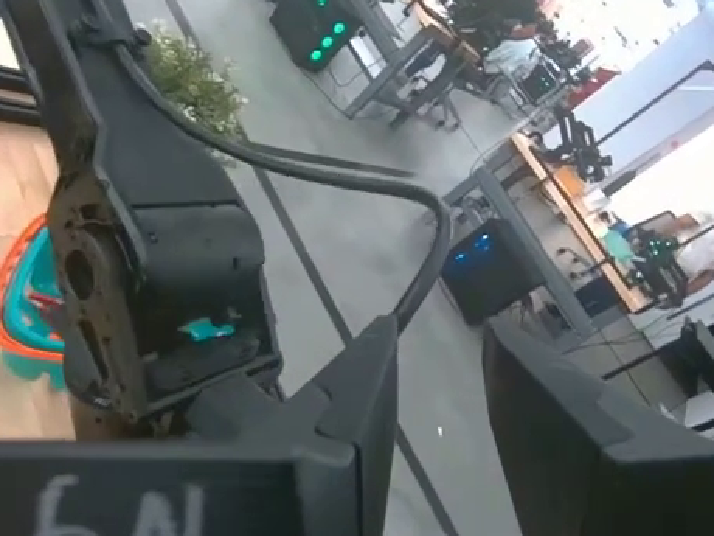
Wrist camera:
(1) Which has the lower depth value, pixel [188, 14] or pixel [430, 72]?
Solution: Pixel [188, 14]
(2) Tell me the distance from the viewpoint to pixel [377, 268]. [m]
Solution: About 2.80 m
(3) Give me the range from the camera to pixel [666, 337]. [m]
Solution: About 3.26 m
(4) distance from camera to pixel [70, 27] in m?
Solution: About 0.21 m
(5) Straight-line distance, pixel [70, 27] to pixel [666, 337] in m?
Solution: About 3.82 m
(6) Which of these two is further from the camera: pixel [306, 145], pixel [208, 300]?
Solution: Pixel [306, 145]
